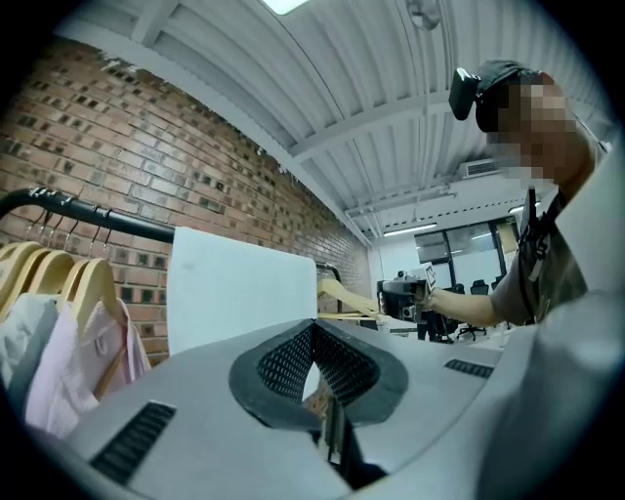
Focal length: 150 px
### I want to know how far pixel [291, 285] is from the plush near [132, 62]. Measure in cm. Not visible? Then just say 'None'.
None

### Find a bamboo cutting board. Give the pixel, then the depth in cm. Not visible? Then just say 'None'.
None

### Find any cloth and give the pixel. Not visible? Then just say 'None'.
[234, 288]

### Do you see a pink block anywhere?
no

